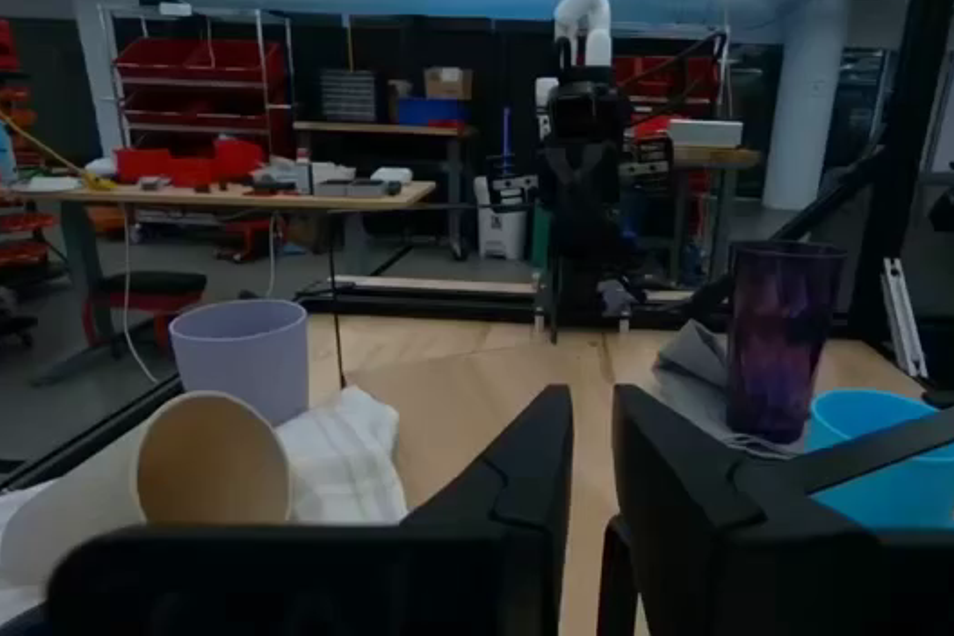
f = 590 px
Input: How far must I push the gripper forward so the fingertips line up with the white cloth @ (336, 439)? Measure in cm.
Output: 20.6 cm
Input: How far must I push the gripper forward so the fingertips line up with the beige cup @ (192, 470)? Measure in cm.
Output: 14.7 cm
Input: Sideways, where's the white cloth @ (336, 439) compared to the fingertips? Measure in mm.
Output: left: 137 mm
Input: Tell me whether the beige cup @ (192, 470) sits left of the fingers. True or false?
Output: true
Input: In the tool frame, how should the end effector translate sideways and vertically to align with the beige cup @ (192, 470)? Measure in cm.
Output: left: 18.7 cm and down: 11.5 cm
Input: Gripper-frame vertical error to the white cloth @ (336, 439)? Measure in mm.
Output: down: 133 mm
